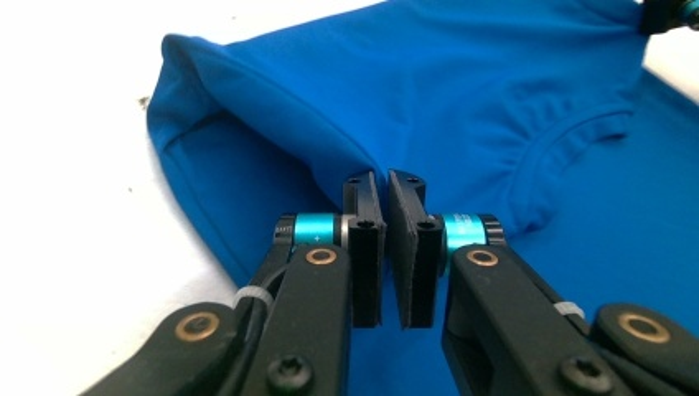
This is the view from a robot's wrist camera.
Quick one: depth of pixel x=233, y=91, in cm?
11.9
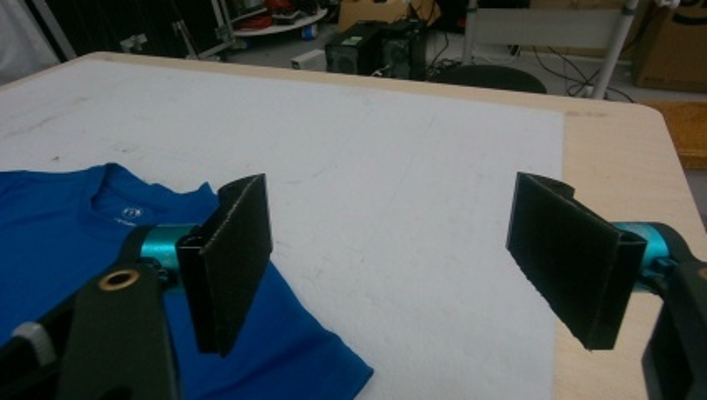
Quick one: depth of pixel x=54, y=179, in cm?
35.0
